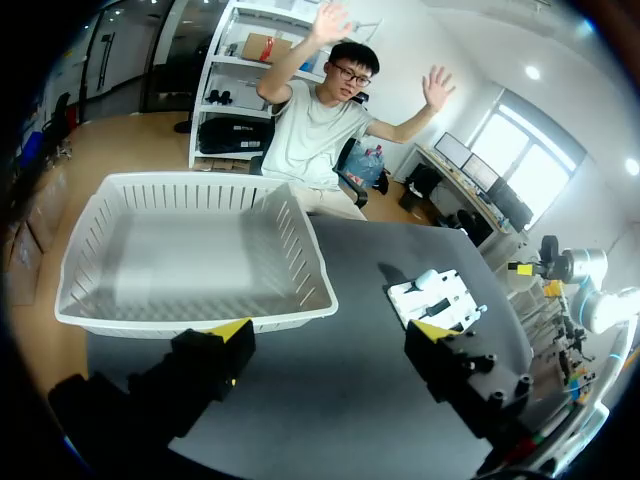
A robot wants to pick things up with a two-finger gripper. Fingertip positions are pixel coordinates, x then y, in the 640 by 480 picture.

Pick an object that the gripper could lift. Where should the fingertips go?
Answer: [[420, 270], [427, 294]]

